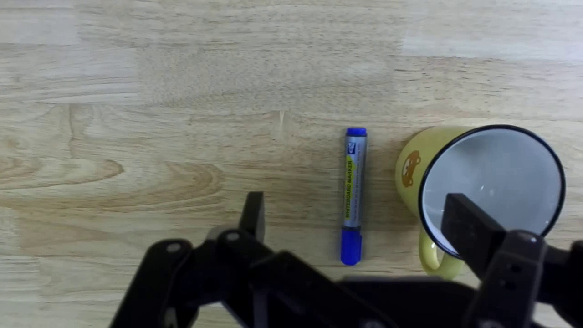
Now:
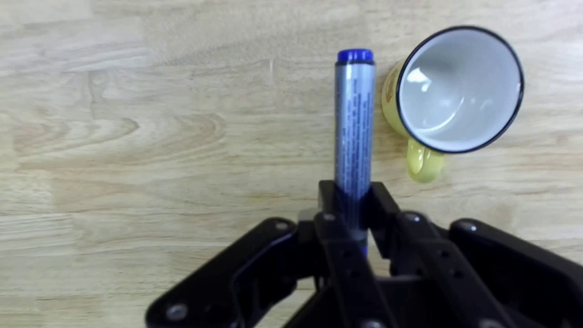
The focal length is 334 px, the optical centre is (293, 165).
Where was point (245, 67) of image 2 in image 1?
[252, 116]
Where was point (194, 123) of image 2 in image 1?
[187, 172]
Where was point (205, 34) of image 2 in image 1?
[209, 75]
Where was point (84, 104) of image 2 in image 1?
[62, 139]
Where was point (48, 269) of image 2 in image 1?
[7, 315]
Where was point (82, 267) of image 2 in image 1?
[46, 316]
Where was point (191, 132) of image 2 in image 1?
[184, 182]
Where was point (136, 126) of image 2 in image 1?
[121, 170]
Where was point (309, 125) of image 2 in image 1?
[318, 186]
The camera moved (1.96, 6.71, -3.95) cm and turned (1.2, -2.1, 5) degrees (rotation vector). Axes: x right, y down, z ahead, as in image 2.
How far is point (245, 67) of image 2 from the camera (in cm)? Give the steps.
Same point in image 1: (252, 116)
Lens distortion: small
Without the rotation = (252, 116) rotated by (-1.2, 2.1, -5) degrees = (261, 126)
Parallax in y = 126 − 67 = 59 px
Pixels from centre = 126 − 165 = -39 px
Depth = (focal length × move down − pixels from centre × move ahead) / parallax = (334 × 6.71 − (-39) × (-3.95)) / 59 = (2241.14 − 154.05) / 59 = 2087.09 / 59 = 35.4 cm
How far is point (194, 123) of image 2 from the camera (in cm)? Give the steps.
Same point in image 1: (187, 172)
Lens distortion: small
Without the rotation = (187, 172) rotated by (-1.2, 2.1, -5) degrees = (202, 187)
Parallax in y = 187 − 123 = 64 px
Pixels from centre = 187 − 165 = 22 px
Depth = (focal length × move down − pixels from centre × move ahead) / parallax = (334 × 6.71 − 22 × (-3.95)) / 64 = (2241.14 − (-86.9)) / 64 = 2328.04 / 64 = 36.4 cm
